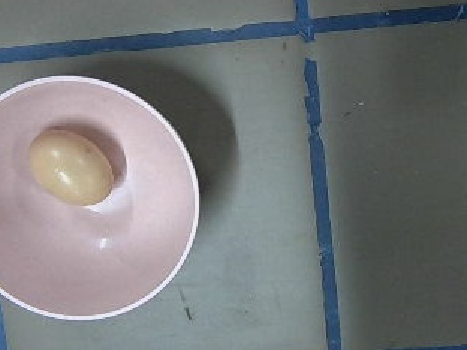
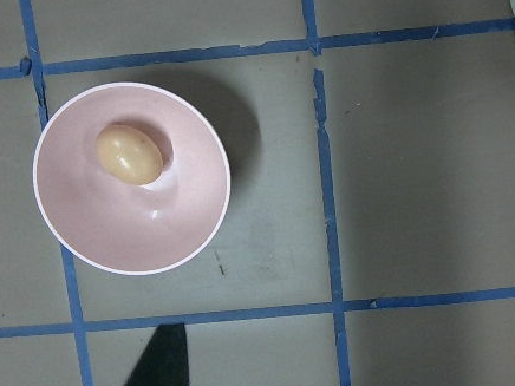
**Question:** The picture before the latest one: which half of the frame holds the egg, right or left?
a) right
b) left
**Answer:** b

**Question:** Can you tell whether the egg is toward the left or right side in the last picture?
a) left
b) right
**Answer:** a

